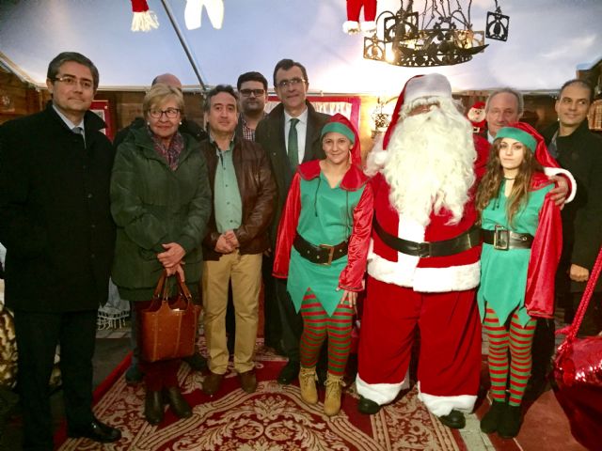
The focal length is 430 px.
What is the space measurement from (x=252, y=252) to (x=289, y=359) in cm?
97

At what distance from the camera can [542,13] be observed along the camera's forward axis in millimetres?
5812

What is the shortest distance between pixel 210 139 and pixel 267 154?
510mm

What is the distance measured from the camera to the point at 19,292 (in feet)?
6.84

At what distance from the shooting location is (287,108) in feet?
10.9

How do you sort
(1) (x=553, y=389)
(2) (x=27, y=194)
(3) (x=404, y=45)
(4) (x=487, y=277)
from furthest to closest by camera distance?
(3) (x=404, y=45), (1) (x=553, y=389), (4) (x=487, y=277), (2) (x=27, y=194)

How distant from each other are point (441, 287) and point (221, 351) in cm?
155

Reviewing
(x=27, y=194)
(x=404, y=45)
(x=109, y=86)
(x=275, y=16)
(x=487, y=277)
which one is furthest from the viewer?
(x=109, y=86)

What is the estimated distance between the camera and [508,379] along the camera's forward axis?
3.12m

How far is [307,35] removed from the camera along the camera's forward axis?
20.6ft

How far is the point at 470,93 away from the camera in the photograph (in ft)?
23.9

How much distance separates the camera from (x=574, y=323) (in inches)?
59.4

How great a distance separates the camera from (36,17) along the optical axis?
600 cm

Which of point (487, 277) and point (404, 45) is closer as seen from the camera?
point (487, 277)

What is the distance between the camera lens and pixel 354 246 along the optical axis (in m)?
2.60

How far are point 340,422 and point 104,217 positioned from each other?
1.85 metres

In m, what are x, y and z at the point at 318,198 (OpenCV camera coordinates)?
(0.11, -0.17, 2.63)

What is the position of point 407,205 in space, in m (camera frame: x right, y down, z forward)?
(0.61, -0.12, 2.44)

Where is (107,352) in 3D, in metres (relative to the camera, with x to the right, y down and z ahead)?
(-1.68, 1.11, 3.71)

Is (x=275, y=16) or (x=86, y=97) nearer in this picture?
(x=86, y=97)

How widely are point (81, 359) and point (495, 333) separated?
234 cm

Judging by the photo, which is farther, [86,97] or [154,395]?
[154,395]

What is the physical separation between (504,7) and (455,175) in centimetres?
466
